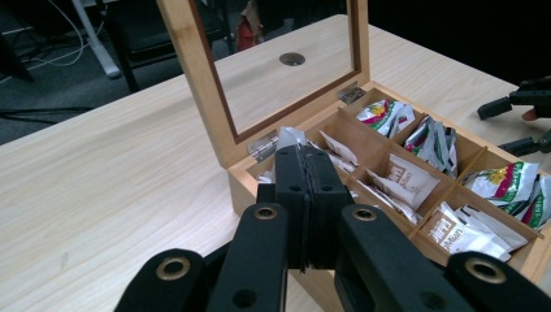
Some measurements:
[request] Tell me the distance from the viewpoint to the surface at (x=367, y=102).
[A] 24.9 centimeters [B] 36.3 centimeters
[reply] [B]
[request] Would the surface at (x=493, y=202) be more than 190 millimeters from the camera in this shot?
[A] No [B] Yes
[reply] [B]
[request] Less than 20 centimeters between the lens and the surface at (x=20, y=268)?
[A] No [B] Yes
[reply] [A]
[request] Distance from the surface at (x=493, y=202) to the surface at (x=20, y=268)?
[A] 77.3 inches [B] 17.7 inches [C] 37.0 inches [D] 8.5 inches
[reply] [B]
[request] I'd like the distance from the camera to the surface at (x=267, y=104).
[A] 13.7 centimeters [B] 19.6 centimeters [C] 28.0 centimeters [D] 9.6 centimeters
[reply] [C]
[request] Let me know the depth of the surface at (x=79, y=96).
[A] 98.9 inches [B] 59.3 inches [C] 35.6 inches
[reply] [B]
